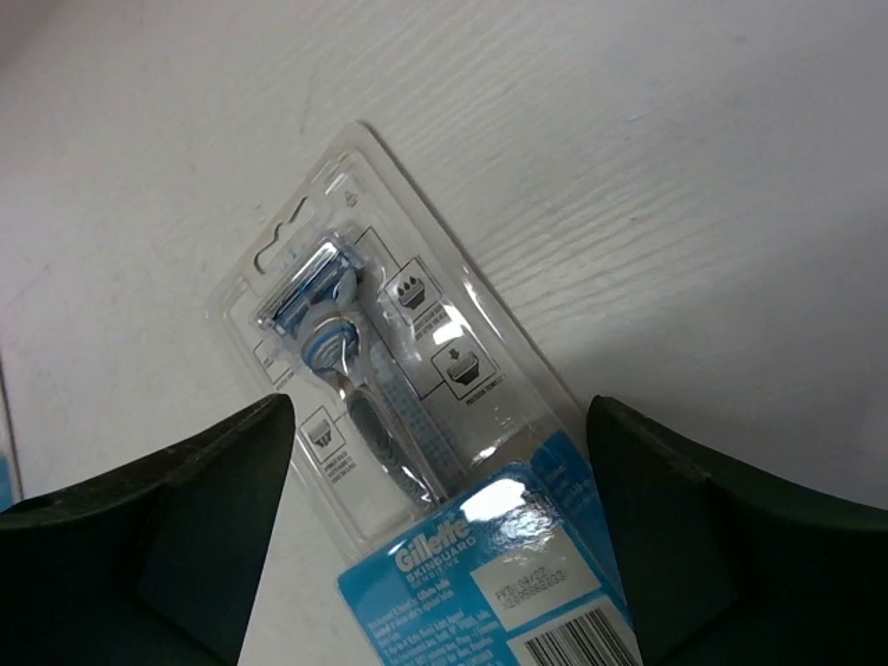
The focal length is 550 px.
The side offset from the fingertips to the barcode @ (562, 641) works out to 3 cm right.
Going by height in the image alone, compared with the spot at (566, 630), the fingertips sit higher.
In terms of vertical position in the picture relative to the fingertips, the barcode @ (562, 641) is further down.
